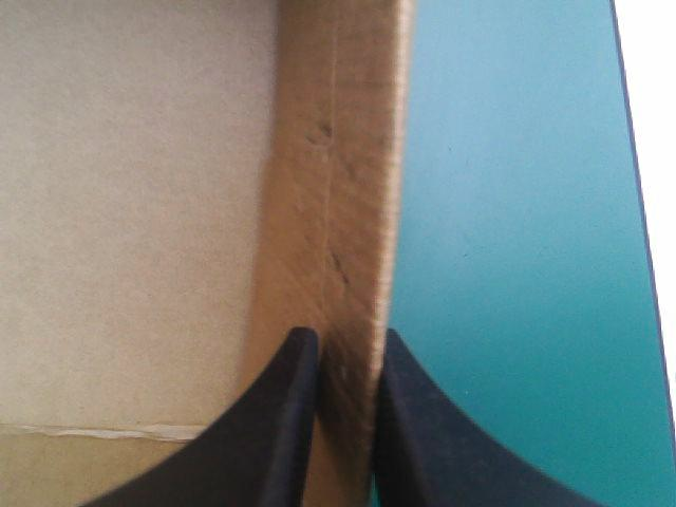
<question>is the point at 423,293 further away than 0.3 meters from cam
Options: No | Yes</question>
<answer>No</answer>
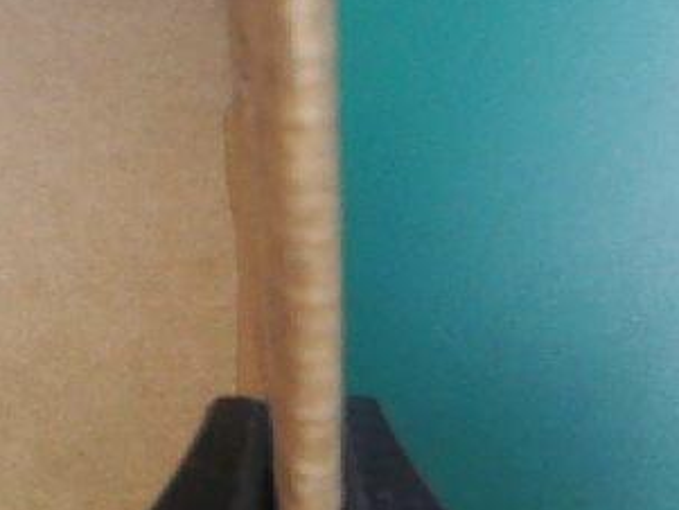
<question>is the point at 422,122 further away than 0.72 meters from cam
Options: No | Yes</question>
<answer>No</answer>
